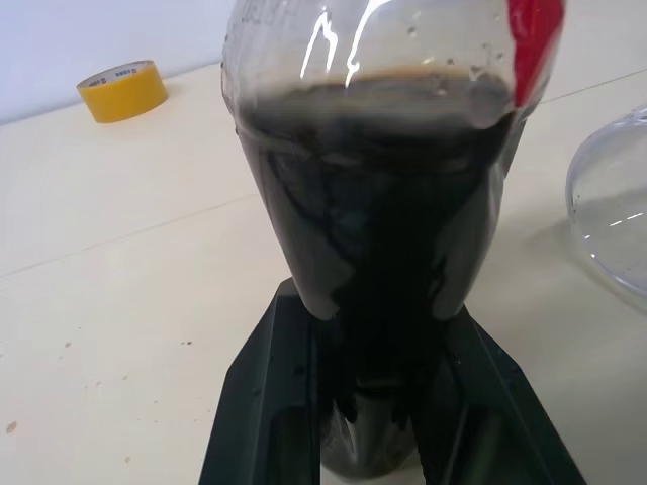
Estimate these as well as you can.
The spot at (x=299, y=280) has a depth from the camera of 6 centimeters.
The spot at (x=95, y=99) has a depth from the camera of 47 centimeters.
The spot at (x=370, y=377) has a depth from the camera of 7 centimeters.
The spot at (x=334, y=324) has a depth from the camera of 6 centimeters.
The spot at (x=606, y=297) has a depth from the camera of 15 centimeters.
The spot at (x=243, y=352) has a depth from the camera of 7 centimeters.
